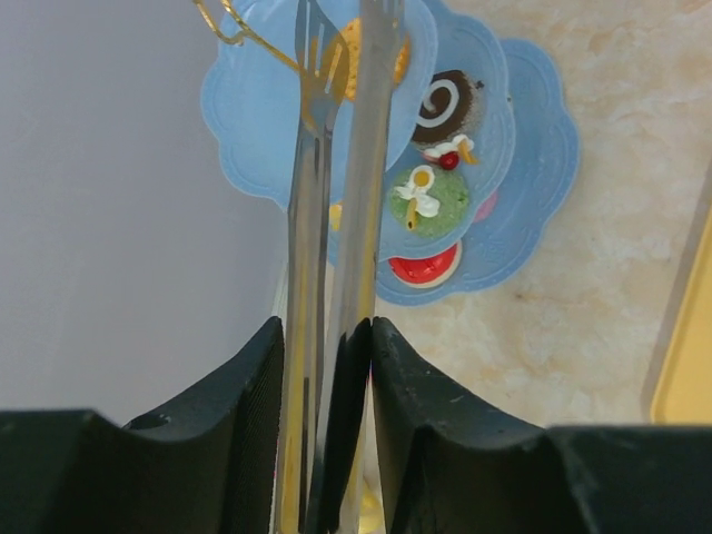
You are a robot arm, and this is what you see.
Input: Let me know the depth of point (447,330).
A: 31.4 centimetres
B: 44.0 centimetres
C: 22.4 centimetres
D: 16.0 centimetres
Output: B
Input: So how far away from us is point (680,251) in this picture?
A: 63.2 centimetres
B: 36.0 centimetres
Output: B
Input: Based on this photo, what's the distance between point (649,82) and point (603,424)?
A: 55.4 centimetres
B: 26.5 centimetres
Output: B
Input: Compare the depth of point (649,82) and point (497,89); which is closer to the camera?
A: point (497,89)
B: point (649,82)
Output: A
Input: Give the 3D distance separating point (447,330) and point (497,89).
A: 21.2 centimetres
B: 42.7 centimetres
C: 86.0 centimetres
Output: A
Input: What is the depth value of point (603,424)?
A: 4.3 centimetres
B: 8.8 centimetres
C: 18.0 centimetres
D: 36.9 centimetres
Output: D
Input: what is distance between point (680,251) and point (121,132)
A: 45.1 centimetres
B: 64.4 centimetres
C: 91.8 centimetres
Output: A
